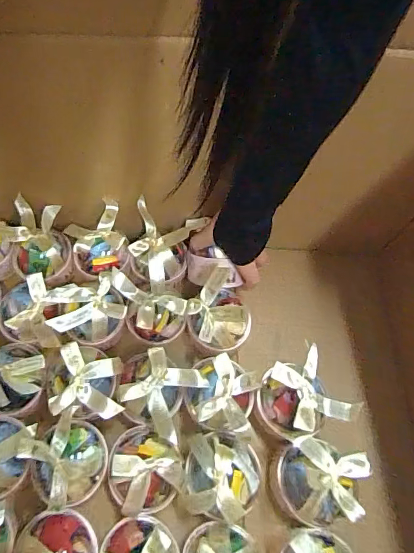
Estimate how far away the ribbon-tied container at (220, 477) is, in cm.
43.6
